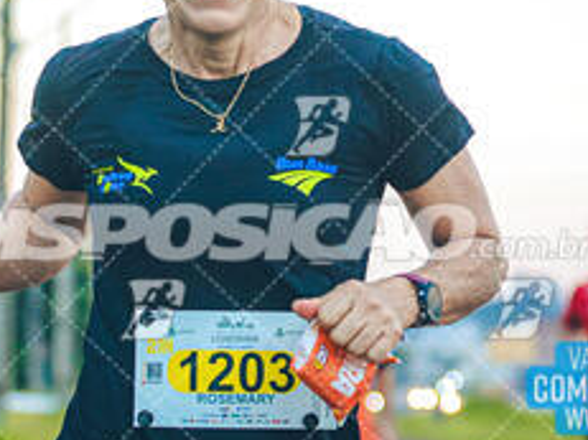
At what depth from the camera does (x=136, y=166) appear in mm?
2727

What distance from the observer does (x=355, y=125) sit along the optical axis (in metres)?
2.76

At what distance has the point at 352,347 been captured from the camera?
245 centimetres

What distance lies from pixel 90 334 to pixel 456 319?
0.83m

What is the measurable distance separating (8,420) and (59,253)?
469 inches

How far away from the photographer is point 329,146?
2.76 metres

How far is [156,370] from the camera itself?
9.29 feet

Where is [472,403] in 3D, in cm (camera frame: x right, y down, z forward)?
(416, 430, 3015)

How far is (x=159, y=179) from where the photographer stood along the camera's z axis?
2.68 metres

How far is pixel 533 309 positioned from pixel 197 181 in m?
2.37

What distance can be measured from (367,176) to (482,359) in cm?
178

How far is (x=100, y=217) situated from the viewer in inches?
108

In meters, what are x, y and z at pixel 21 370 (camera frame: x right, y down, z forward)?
(-3.94, 2.18, 17.86)

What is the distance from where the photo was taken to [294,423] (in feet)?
9.49

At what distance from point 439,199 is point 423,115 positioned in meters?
0.21

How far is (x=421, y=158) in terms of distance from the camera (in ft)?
9.19

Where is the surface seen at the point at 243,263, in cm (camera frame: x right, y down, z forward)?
(-11, 9, 274)

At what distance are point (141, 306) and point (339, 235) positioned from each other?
48cm
